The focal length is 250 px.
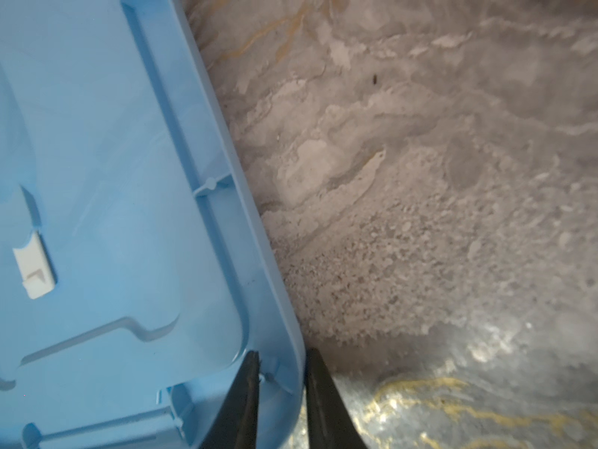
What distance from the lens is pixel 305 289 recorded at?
0.095 metres

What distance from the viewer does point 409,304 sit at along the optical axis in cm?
8.9

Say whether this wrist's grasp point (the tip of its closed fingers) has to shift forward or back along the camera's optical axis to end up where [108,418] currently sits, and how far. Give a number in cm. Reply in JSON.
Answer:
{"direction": "forward", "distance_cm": 2.2}

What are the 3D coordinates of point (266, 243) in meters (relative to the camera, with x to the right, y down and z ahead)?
(-0.012, 0.006, 0.090)

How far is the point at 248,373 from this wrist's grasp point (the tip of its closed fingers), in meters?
0.020

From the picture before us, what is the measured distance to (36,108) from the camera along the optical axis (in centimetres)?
10.5

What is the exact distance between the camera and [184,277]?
0.101m

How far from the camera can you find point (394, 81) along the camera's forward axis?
82 mm

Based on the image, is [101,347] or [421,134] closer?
[421,134]

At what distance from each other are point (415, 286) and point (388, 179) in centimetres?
3.5

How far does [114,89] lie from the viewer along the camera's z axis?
0.318 feet

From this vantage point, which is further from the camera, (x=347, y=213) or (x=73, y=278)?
(x=73, y=278)

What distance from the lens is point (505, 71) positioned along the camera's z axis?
7.6 centimetres

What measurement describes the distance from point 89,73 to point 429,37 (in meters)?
0.130

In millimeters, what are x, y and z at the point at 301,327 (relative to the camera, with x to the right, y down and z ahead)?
(0, 37, 97)

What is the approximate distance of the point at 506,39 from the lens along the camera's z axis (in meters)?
0.075

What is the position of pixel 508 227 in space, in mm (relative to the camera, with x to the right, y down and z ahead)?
(63, 1, 81)

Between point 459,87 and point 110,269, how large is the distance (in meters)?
0.147

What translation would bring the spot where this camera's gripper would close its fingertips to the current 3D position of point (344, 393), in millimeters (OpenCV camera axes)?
(25, 11, 3)

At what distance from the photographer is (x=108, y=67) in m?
0.096

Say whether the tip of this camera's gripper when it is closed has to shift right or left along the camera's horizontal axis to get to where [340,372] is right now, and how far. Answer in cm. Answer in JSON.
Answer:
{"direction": "right", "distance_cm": 2.3}

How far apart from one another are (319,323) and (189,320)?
2.12 inches

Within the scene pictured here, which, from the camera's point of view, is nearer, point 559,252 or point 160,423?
point 559,252
